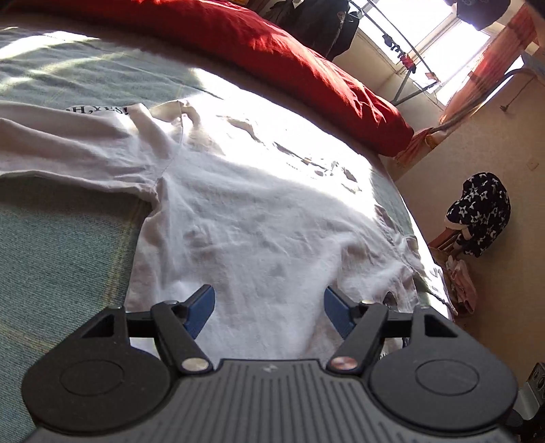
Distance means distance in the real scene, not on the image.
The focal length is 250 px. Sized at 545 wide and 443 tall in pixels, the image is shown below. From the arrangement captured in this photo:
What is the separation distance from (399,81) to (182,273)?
9.313ft

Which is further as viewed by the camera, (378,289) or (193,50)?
(193,50)

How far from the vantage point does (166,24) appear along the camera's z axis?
1.264 ft

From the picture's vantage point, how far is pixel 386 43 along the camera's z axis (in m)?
1.706

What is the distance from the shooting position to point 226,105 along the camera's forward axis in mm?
380

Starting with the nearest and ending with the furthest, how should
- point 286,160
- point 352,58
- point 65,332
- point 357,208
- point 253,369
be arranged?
point 253,369 < point 65,332 < point 286,160 < point 357,208 < point 352,58

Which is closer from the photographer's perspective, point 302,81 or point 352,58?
point 302,81

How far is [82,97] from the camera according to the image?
0.207 metres

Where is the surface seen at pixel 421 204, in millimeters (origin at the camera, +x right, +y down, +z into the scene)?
(1089, -181, 1589)

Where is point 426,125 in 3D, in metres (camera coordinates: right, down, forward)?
(1.338, -0.895, 1.734)

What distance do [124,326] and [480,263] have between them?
167.3cm

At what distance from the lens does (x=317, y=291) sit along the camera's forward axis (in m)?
0.235

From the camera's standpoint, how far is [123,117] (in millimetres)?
224

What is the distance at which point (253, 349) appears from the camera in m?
0.169

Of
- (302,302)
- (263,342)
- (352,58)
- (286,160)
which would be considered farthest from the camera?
(352,58)

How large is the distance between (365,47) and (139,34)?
236.7 centimetres

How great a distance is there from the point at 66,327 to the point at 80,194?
0.099 metres

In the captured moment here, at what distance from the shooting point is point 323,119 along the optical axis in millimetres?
680

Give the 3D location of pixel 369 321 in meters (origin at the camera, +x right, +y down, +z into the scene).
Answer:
(0.036, 0.033, 0.082)

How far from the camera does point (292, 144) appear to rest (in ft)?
1.361

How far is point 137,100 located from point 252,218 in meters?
0.216

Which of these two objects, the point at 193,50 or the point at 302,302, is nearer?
the point at 302,302

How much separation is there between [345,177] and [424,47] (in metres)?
2.806
